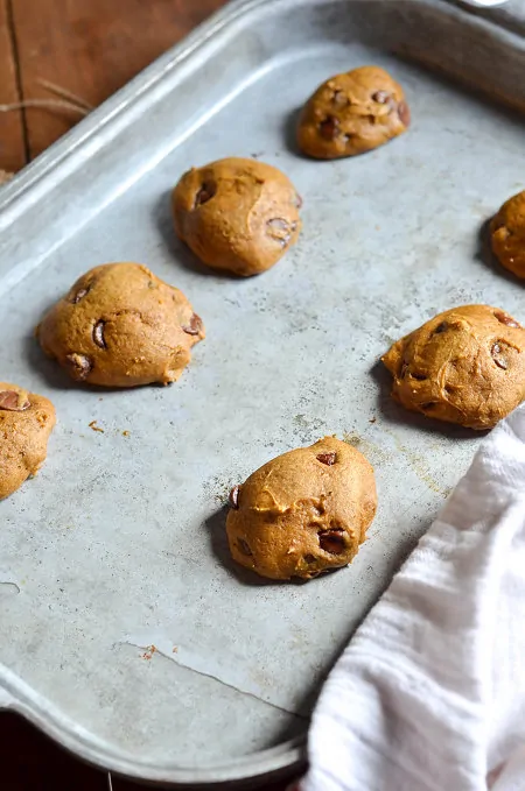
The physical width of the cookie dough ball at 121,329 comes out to 54 mm.
